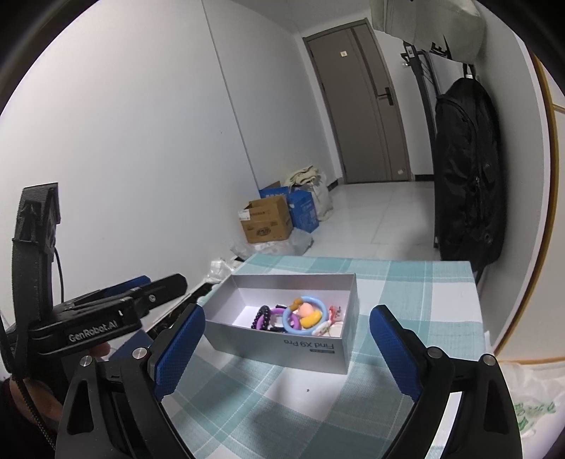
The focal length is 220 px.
Question: Given 0.7 metres, is the spot at pixel (274, 126) nearer the camera than that?
Answer: no

Question: What's the extra depth of the spot at pixel (285, 224) beyond the spot at pixel (166, 261)? Round it. Reply in plain English.
Answer: The additional distance from the camera to the spot at pixel (285, 224), beyond the spot at pixel (166, 261), is 0.3 metres.

Question: Kindly provide the distance between the spot at pixel (325, 161) and the spot at pixel (267, 238). Round it. Reply in plain English.
Answer: The 3D distance between the spot at pixel (325, 161) and the spot at pixel (267, 238) comes to 1.5 metres.

Question: What's the distance to the spot at pixel (340, 201) from the camera position? Round it. Reply in plain English.
Answer: From the viewpoint of this photo, the spot at pixel (340, 201) is 2.0 metres away.

Question: How far apart, point to point, are the spot at pixel (274, 126) and the spot at pixel (340, 201)? Round it. Reply in plain English.
Answer: Measured point to point, the spot at pixel (274, 126) and the spot at pixel (340, 201) are 0.9 metres apart.

Question: Find the distance between the spot at pixel (182, 165) and the camera. Round it. Reply in plain English.
Answer: In this image, the depth of the spot at pixel (182, 165) is roughly 1.0 metres.

